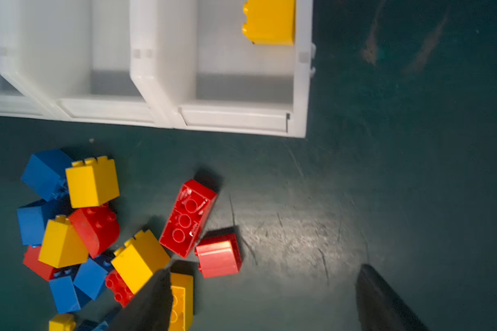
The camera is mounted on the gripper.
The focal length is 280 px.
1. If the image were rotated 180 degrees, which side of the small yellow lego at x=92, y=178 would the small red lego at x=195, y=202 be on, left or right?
Left.
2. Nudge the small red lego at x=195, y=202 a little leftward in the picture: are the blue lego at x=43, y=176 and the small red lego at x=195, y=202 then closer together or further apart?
Closer together.
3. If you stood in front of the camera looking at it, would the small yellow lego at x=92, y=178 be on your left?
No.
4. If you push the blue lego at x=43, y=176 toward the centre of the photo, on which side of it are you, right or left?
Left.
